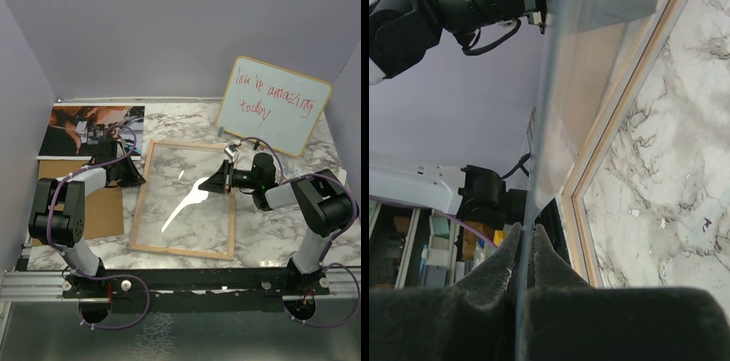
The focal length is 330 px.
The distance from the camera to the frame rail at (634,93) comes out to 325 millimeters.
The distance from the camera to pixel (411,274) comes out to 2352 millimeters.
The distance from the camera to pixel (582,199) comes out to 419 millimeters.
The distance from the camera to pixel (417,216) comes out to 2627 millimeters.
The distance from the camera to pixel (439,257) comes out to 2505 millimeters.
